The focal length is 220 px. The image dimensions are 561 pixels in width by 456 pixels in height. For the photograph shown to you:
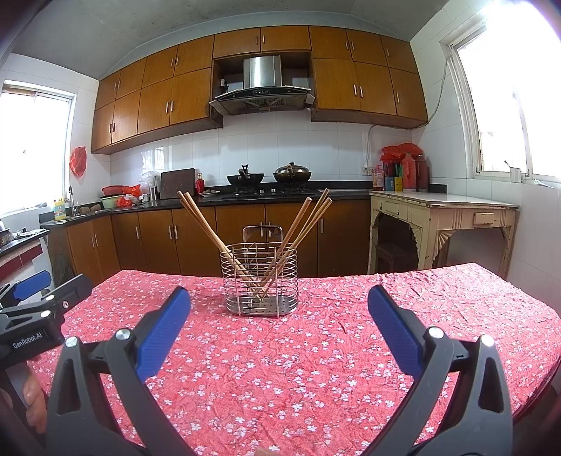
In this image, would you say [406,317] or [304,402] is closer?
[406,317]

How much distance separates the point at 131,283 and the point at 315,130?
1938mm

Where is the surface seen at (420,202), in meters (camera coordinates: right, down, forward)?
(0.586, -0.109, 0.757)

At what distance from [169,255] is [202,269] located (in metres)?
0.32

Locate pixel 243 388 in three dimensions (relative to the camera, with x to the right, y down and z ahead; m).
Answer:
(-0.046, 0.202, 0.217)

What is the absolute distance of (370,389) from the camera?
0.20 m

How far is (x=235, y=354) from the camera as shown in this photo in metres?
0.28

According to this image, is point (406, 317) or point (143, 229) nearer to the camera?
point (406, 317)

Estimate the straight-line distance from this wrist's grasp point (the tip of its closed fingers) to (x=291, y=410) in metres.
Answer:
0.18

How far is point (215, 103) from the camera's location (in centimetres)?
151.1

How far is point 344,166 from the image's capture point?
195.6 centimetres

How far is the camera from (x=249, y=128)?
191.2 cm

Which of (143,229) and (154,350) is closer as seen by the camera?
(154,350)

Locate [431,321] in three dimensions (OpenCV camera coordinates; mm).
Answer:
(282, 173, 302)

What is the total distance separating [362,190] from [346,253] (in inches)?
26.95

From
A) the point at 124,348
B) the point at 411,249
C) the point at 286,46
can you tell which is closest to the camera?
the point at 124,348

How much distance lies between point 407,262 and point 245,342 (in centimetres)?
111.1

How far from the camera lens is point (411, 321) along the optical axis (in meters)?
0.07

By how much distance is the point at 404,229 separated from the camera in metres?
1.49

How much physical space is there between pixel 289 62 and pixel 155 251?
83.64 inches

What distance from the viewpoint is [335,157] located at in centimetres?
194.2

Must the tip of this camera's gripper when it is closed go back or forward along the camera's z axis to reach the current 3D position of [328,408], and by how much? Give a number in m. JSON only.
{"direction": "forward", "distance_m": 0.051}

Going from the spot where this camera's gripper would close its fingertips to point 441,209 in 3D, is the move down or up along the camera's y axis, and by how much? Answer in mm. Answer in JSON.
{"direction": "up", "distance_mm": 113}

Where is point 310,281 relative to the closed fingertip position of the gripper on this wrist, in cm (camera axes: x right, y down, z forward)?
(7.6, 9.3, 39.2)

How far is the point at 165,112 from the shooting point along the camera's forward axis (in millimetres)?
1546

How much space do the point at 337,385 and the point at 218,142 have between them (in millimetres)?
2135

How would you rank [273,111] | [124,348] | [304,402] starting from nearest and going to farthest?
1. [124,348]
2. [304,402]
3. [273,111]
